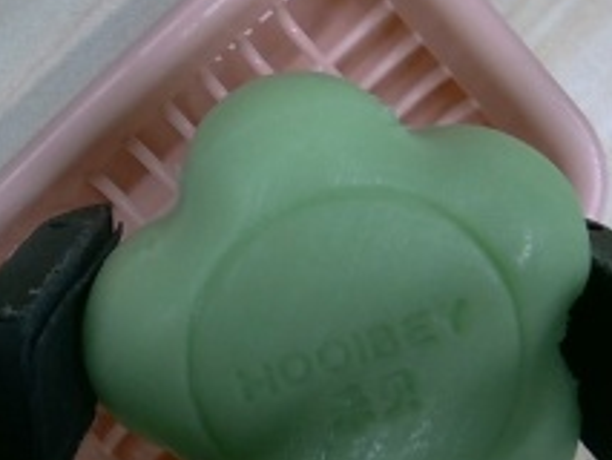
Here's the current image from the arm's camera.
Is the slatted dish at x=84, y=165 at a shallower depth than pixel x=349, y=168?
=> No.
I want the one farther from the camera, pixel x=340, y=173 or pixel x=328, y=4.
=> Pixel x=328, y=4.
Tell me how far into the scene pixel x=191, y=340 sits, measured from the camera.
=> ~7.2 centimetres.
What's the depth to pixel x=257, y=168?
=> ~6.9 centimetres.
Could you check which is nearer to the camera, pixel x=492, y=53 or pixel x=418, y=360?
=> Pixel x=418, y=360.
